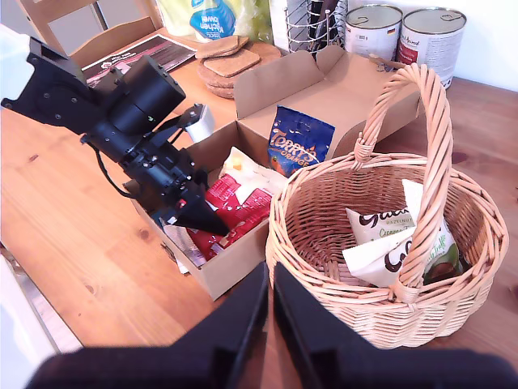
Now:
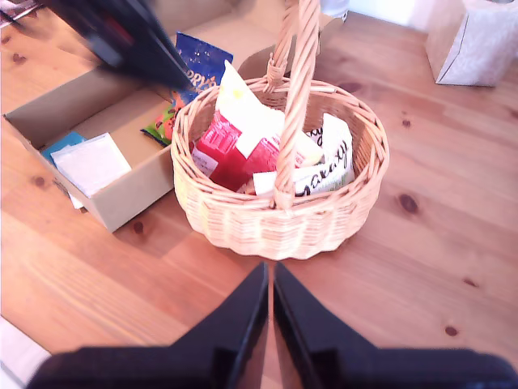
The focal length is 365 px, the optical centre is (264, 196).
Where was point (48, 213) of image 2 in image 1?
[148, 266]
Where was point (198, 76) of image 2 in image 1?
[297, 146]
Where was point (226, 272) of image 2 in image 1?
hidden
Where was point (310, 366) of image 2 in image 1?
on the gripper
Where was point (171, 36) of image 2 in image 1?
[272, 105]
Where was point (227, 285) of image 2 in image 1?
hidden
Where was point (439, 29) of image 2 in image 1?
out of view
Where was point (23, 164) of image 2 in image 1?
[132, 217]
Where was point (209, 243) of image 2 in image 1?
hidden
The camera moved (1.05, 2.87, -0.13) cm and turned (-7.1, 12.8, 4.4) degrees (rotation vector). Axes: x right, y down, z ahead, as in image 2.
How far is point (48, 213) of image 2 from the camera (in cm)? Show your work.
Same point in image 1: (148, 266)
Lens distortion: small
Corrected for the turn = (148, 266) rotated by (7.1, -12.8, -4.4) degrees = (58, 237)
Disparity in y = 237 - 213 = 24 px
Pixels from centre = 237 - 196 = 41 px
Depth = (focal length * move down - pixels from centre * move ahead) / disparity = (365 * 2.87 - 41 * (-0.13)) / 24 = (1047.55 - (-5.33)) / 24 = 1052.88 / 24 = 43.9 cm
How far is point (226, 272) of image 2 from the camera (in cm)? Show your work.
Same point in image 1: hidden, so can't triangulate
Depth by eye ≈ 40.6 cm
